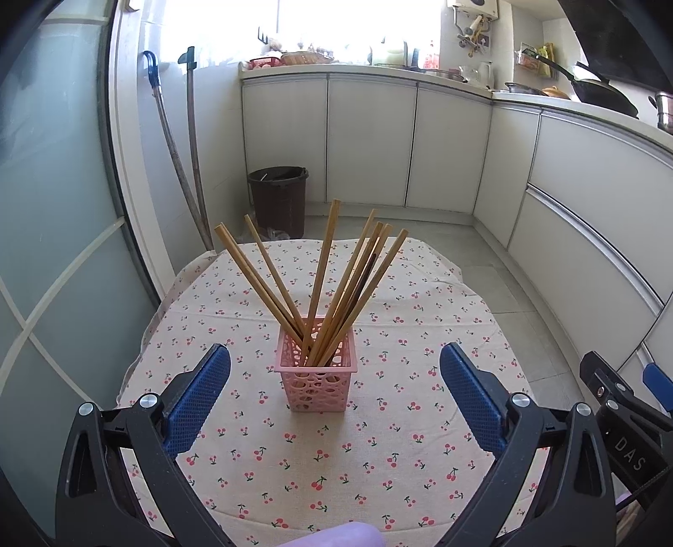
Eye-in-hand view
Measured from the camera, the point at <448, 205> is 1267 millimeters away.
The point at <242, 92> appears at a camera distance of 928 millimeters.
The point at <272, 494> is more remote from the camera than the point at <152, 450> by 156 millimeters.
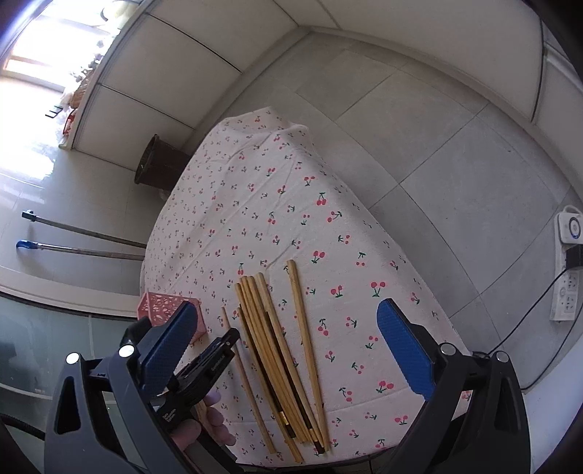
Measured from the camera, the point at <243, 369> is 276 millimeters away.
The point at <238, 249> appears at a camera distance of 329 millimeters.
The point at <180, 131> is more remote from the camera than the point at <325, 159> by 431 millimeters.
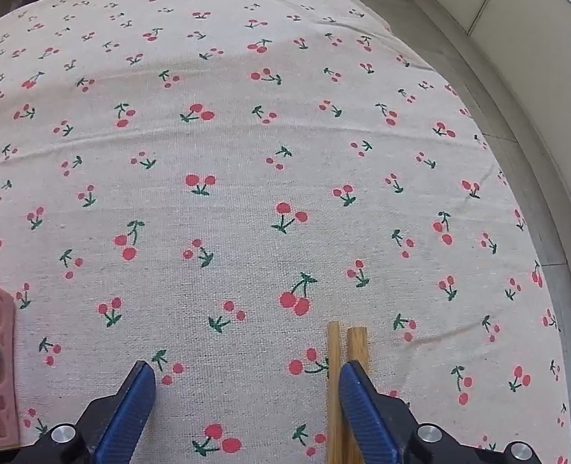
Measured from the camera, the point at <370, 451> is 77 millimeters away.
The point at <494, 208> appears at a camera distance of 177 millimeters.
The point at <253, 189> is more remote from the camera than the point at <332, 409> by 40 millimeters.
